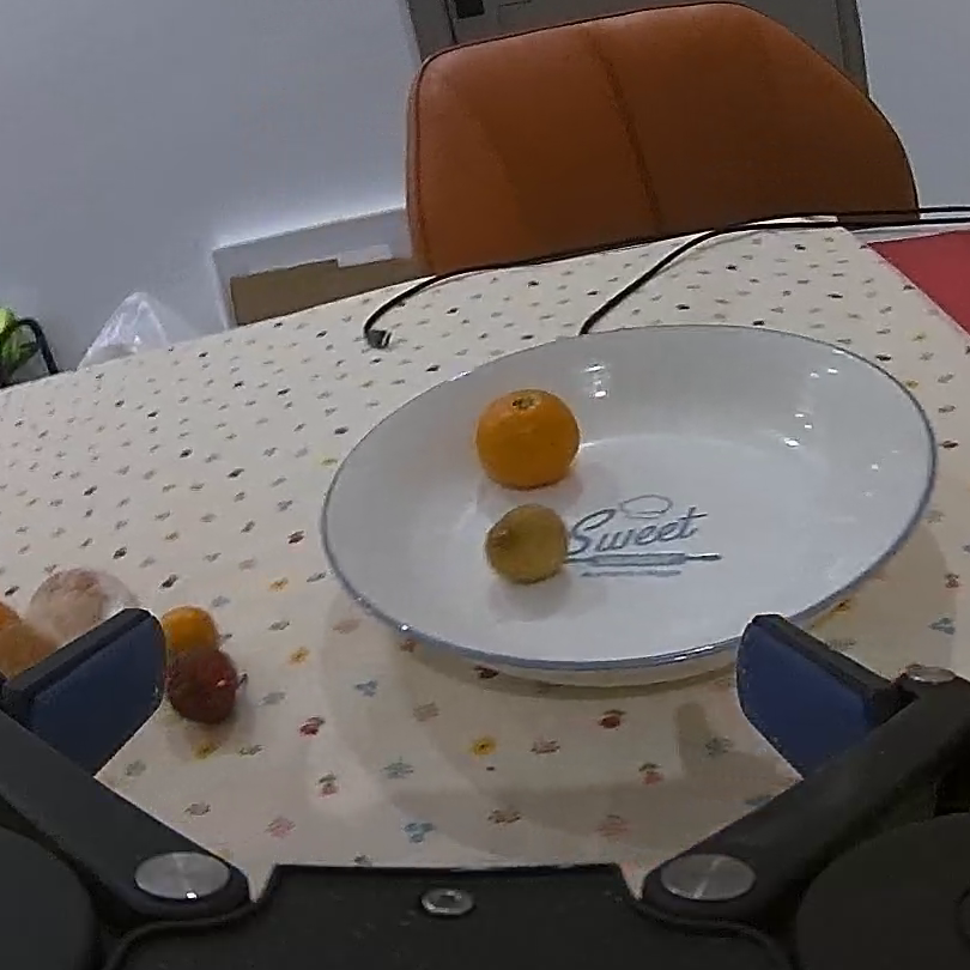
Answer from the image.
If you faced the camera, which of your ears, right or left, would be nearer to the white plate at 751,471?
left

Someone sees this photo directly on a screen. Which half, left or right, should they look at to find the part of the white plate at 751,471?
right

